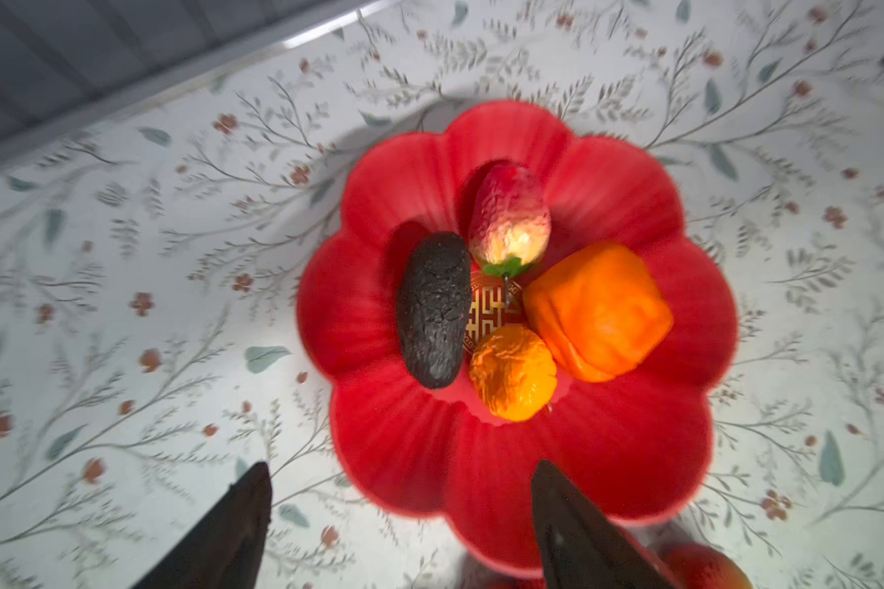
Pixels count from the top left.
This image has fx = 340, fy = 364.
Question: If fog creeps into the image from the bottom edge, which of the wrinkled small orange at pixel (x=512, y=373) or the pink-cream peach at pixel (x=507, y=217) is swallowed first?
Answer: the wrinkled small orange

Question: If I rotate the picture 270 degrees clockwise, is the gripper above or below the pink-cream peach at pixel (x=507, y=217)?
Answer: below

